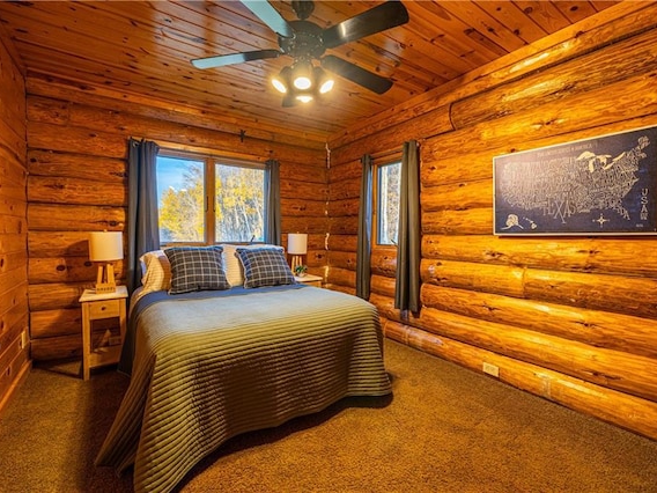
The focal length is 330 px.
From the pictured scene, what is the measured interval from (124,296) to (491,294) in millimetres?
3041

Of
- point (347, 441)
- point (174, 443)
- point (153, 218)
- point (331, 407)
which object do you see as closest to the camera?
point (174, 443)

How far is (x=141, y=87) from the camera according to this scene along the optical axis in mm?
3136

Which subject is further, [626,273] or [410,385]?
[410,385]

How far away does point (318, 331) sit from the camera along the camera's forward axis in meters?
2.02

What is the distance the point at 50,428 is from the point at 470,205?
10.9 feet

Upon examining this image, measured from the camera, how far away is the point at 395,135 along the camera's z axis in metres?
3.55

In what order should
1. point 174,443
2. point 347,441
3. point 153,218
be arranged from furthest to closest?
1. point 153,218
2. point 347,441
3. point 174,443

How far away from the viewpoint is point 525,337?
243 centimetres

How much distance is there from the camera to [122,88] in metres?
3.16

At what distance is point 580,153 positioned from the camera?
2.11 meters

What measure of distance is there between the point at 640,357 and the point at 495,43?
2.28 m

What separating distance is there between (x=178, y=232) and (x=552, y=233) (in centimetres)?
356

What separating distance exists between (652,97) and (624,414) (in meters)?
1.88

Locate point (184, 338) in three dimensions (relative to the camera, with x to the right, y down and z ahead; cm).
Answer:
(-72, 46, 164)

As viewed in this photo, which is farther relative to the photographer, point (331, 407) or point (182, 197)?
point (182, 197)

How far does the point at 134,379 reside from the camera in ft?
5.22

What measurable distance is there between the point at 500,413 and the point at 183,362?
1983 mm

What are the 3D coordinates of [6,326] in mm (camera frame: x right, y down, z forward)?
(-2245, 560, 2326)

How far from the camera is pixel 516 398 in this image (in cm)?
232

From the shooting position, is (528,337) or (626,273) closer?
(626,273)

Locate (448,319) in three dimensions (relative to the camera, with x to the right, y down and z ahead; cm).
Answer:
(110, 68, 299)

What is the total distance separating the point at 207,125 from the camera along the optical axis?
3.73 m
